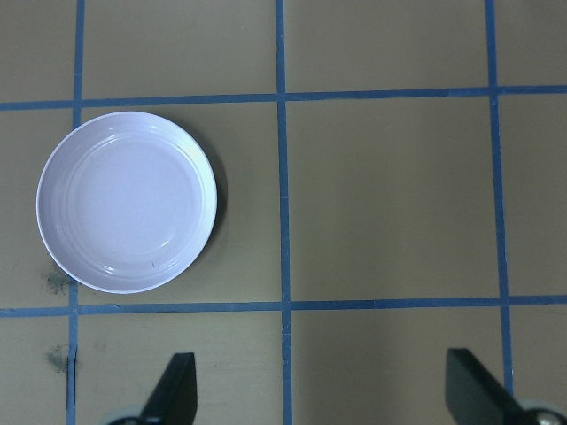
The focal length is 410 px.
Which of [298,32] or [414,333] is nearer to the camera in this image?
[414,333]

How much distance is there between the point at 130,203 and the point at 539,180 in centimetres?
46.0

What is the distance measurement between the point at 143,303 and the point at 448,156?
380 millimetres

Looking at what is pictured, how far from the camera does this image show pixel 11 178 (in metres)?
0.47

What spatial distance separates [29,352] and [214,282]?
222 mm

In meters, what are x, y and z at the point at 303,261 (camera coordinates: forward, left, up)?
(0.456, -0.017, -0.057)

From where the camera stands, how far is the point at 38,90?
0.48m

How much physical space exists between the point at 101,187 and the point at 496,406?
0.45 m

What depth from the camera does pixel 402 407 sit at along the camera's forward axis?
440 mm

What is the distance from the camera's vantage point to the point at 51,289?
461mm

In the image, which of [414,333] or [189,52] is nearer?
[414,333]

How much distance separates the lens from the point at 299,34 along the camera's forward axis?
477mm

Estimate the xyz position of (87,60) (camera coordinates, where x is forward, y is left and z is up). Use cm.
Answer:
(48.2, 23.7, 17.7)

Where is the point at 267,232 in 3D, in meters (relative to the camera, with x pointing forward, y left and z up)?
(0.460, 0.023, -0.025)

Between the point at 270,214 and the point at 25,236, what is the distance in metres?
0.28

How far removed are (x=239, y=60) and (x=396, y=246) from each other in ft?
0.91

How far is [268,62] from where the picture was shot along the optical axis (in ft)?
1.56

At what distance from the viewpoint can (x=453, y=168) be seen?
45.9 cm

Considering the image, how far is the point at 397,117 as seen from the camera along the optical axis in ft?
1.53

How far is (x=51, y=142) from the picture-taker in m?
0.47
